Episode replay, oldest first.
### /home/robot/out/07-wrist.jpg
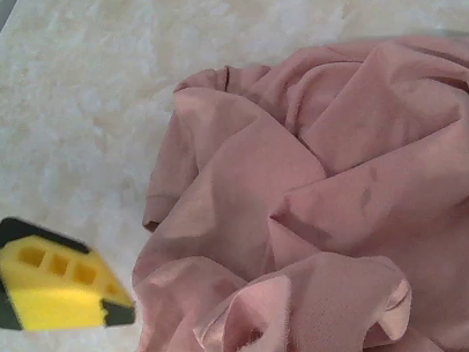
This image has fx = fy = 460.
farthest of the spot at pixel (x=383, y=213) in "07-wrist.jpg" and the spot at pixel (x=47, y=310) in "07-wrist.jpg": the spot at pixel (x=383, y=213) in "07-wrist.jpg"
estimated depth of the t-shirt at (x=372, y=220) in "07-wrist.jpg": 25.9 cm
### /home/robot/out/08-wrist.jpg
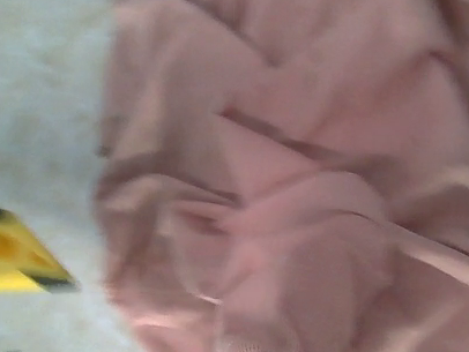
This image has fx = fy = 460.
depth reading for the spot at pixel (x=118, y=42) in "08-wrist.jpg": 37.4 cm
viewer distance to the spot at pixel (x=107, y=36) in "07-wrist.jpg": 52.6 cm
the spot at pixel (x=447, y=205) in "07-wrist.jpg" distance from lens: 23.9 cm
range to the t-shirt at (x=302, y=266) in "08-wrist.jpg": 22.0 cm
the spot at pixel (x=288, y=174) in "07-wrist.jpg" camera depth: 29.9 cm
